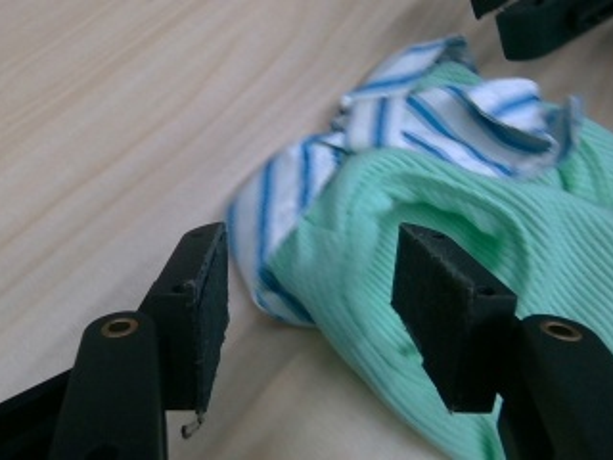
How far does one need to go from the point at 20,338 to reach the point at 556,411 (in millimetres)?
147

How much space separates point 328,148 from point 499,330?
0.095m

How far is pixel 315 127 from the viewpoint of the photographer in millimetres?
179

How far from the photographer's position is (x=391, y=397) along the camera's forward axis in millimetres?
127

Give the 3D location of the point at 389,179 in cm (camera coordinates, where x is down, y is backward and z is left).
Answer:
(-1.7, -13.9, -2.7)

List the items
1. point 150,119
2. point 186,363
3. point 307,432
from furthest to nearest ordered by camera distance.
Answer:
1. point 150,119
2. point 307,432
3. point 186,363

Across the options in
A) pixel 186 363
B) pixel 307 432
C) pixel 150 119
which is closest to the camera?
pixel 186 363

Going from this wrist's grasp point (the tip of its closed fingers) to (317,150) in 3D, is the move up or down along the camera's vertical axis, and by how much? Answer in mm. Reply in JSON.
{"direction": "up", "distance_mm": 36}

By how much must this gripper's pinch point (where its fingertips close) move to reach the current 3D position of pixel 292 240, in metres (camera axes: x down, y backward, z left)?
(-0.004, -0.020, 0.006)

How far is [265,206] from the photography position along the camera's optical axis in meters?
0.140

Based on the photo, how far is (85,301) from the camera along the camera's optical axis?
13.7cm

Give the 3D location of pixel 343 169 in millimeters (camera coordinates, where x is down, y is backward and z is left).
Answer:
(-20, -140, -12)

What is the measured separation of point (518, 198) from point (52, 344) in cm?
15.9

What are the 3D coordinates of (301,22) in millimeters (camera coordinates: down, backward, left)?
(-102, -203, 3)

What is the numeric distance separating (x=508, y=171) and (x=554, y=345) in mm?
93

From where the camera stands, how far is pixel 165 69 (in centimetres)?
18.0

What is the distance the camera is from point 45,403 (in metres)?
0.061

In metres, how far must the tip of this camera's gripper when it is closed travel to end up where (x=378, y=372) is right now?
0.042

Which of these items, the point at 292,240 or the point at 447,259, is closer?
the point at 447,259

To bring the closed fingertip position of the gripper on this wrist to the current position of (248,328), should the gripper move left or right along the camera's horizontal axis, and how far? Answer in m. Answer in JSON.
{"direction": "left", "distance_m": 0.021}

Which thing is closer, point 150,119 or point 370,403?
point 370,403

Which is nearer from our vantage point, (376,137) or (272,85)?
(376,137)

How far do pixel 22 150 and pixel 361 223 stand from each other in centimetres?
13.4

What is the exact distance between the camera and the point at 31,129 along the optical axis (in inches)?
6.27

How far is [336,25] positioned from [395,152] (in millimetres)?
99

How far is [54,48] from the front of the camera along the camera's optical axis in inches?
6.94

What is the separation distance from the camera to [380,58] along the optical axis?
0.201m
